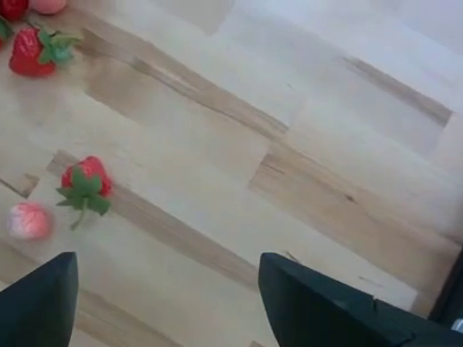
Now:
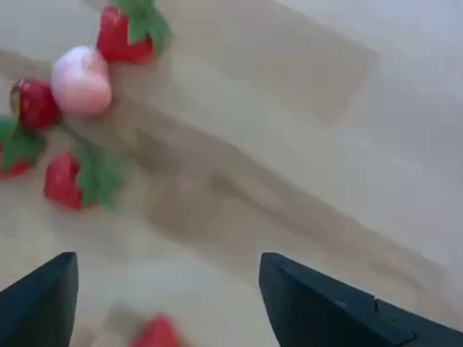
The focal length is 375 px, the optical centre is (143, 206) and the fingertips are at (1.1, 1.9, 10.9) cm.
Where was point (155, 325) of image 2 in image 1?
[87, 160]
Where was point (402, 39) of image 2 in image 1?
out of view
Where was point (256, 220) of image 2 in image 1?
[165, 92]
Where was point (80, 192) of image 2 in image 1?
[40, 49]
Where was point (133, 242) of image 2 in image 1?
[76, 105]
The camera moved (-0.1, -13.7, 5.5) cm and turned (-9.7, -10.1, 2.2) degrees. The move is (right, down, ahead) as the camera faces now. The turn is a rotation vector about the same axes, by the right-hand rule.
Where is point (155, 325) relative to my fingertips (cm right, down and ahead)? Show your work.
Match in image 1: (87, 160)
Lens distortion: small
Without the rotation = (87, 160) rotated by (9.7, 10.1, -2.2) degrees = (150, 95)
Shift in y = 95 − 325 = -230 px
Pixels from centre = 95 − 206 = -111 px
Depth = (focal length × move down − pixels from centre × move ahead) / shift = (375 × (-13.7) − (-111) × 5.5) / (-230) = (-5137.5 − (-610.5)) / (-230) = -4527 / (-230) = 19.7 cm
Right of the camera = (x − centre x) × depth / focal length = (155 − 143) × 19.7 / 375 = 0.6 cm
Down from the camera = (y − centre y) × depth / focal length = (325 − 206) × 19.7 / 375 = 6.3 cm
Offset = (right, down, depth) − fingertips = (0.6, 6.3, 19.7) − (1.1, 1.9, 10.9) = (-0.5, 4.4, 8.8) cm
Between the fingers? no
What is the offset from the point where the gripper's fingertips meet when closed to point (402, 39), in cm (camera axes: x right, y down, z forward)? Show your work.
Match in image 1: out of view, so can't triangulate
Depth ≈ 17.8 cm
Right of the camera ≈ 12.5 cm
Down from the camera ≈ -8.1 cm
Offset = (right, down, depth) − fingertips = (12.5, -8.1, 17.8) − (1.1, 1.9, 10.9) = (11.4, -10.0, 6.9) cm
Between the fingers? no
